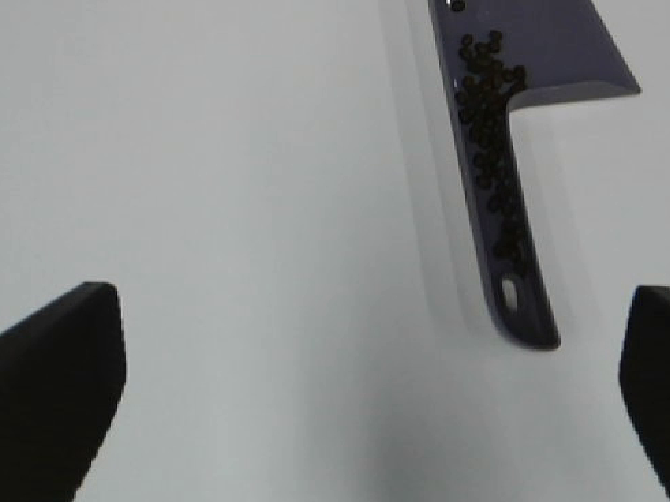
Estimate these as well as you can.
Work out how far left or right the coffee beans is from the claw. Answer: right by 2.7 inches
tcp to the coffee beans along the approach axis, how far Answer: about 10.7 inches
